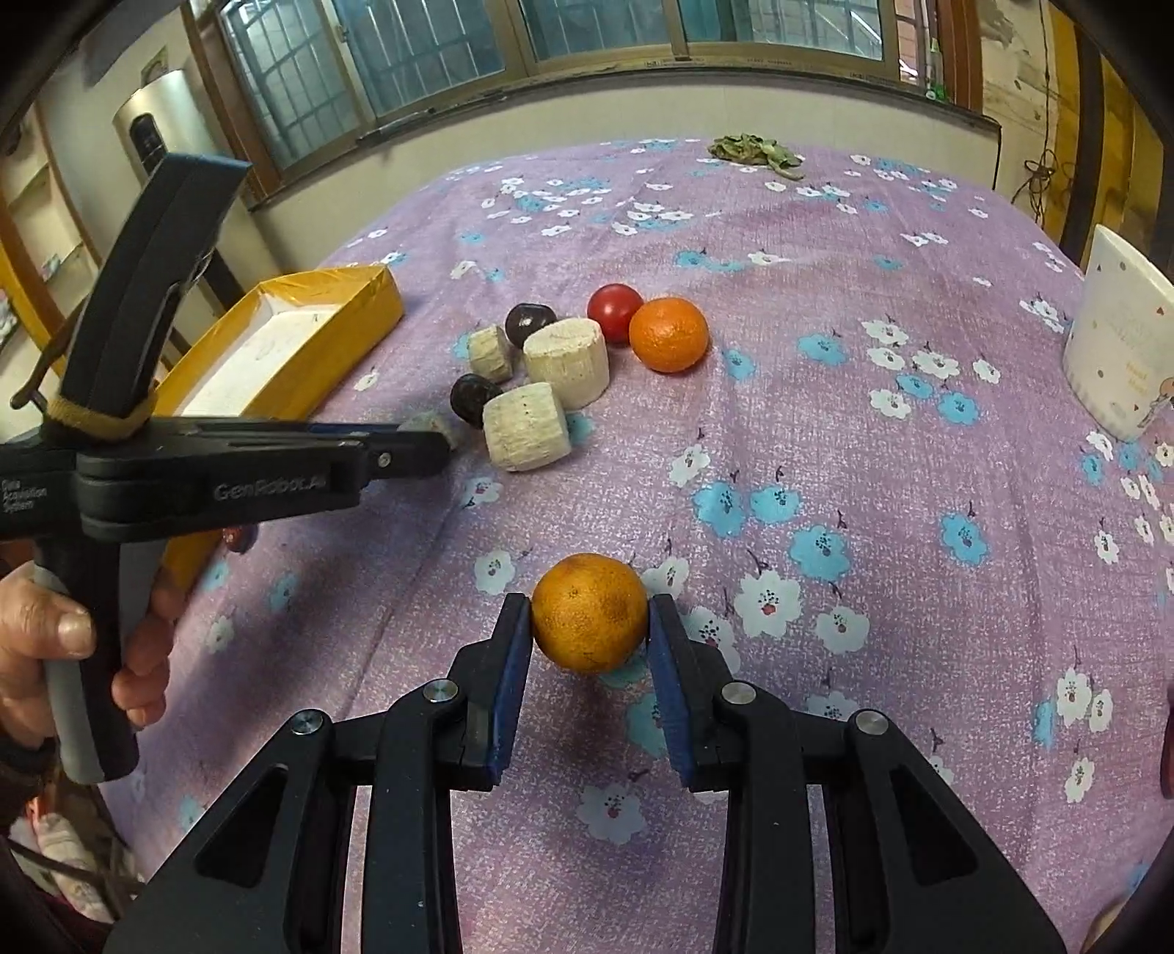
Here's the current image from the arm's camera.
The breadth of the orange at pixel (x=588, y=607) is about 29mm.
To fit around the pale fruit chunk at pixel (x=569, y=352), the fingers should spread 34mm.
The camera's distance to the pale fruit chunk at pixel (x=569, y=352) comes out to 180mm.
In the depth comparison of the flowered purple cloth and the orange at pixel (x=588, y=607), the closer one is the orange.
